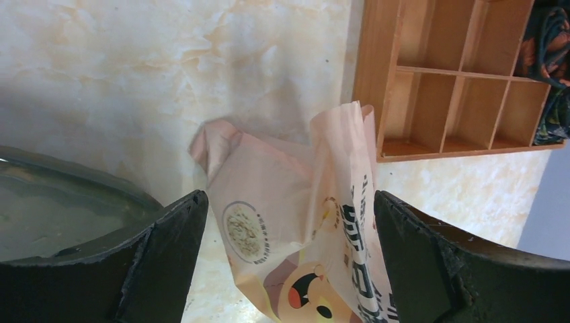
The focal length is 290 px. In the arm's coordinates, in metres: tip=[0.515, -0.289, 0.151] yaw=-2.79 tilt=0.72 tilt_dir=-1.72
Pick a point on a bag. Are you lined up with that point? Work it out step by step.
Bag: at (290, 191)
Going straight down, the gripper lands at: (250, 164)
Gap right in the picture ~ 0.019 m
Gap up in the picture ~ -0.014 m
Picture right, in the arm's axes = (cos(yaw), sin(yaw)) = (cos(-2.79), sin(-2.79)) = (-0.939, -0.344)
Picture up, in the arm's axes = (-sin(yaw), cos(yaw)) = (0.344, -0.939)
Move = gap right * picture right + gap up * picture up = 0.019 * (-0.939, -0.344) + (-0.014) * (0.344, -0.939) = (-0.023, 0.007) m
New position = tip + move = (0.515, -0.289) + (-0.023, 0.007) = (0.492, -0.282) m
Distance to move = sqrt((-0.023)**2 + 0.007**2) = 0.024 m
Lined up (within 0.02 m)? 0.024 >= 0.02, so no
